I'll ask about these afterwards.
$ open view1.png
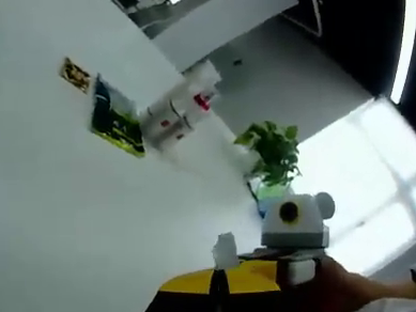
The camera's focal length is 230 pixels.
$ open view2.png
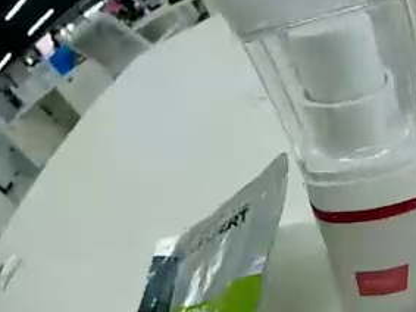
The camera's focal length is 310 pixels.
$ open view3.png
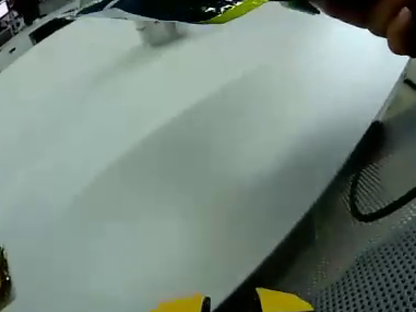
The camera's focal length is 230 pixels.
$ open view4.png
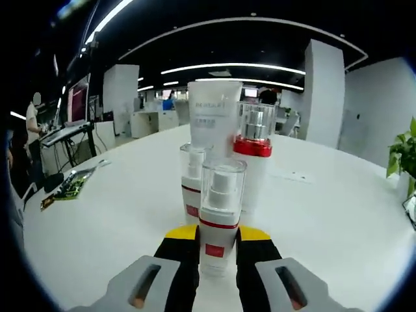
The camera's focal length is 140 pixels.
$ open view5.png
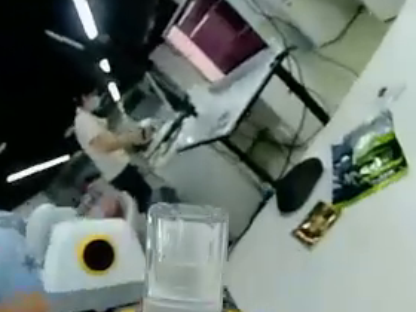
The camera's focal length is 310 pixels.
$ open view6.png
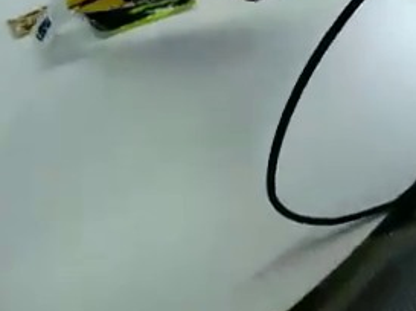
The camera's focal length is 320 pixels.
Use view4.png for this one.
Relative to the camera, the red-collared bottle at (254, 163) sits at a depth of 5 in.
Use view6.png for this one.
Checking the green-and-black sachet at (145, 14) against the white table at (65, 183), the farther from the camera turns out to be the green-and-black sachet.
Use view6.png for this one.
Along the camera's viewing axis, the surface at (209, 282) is 6 in out.
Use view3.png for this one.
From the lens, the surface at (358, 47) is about 14 in away.
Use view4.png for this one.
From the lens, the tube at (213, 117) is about 5 in away.
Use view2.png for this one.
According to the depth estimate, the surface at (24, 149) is 119 in from the camera.
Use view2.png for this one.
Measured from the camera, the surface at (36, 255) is 12 in away.
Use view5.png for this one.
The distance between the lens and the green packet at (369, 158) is 15 in.
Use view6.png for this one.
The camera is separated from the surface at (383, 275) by 6 in.
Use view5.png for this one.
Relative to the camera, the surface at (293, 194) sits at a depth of 18 in.
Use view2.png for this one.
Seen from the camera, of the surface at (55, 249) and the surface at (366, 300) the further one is the surface at (55, 249).
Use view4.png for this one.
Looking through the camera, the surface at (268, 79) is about 159 in away.
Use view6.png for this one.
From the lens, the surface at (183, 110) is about 9 in away.
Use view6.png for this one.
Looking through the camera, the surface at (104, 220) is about 7 in away.
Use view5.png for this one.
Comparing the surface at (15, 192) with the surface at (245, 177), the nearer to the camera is the surface at (245, 177).
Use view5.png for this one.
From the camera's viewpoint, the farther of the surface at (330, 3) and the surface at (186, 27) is the surface at (330, 3).
